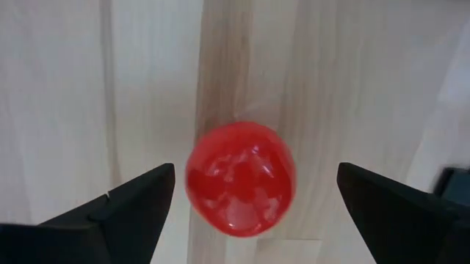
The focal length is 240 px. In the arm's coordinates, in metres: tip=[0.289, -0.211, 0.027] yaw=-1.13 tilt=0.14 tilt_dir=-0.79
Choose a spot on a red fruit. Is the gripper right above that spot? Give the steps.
Red fruit: at (240, 180)
Spot straight below the gripper: (258, 175)
Gap right in the picture ~ -0.010 m
Gap up in the picture ~ 0.006 m, after correcting for the viewing angle (in raw pixels, the point is below the landing spot)
Picture right, in the arm's axes = (cos(yaw), sin(yaw)) = (cos(-1.13), sin(-1.13)) = (0.427, -0.904)
Picture up, in the arm's axes = (-sin(yaw), cos(yaw)) = (0.904, 0.427)
Move = gap right * picture right + gap up * picture up = -0.010 * (0.427, -0.904) + 0.006 * (0.904, 0.427) = (0.001, 0.012) m
Target = tip + move = (0.289, -0.211) + (0.001, 0.012) = (0.290, -0.199) m
Length of the move = sqrt(0.001**2 + 0.012**2) = 0.012 m
Lined up (within 0.02 m)? 0.012 < 0.02, so yes
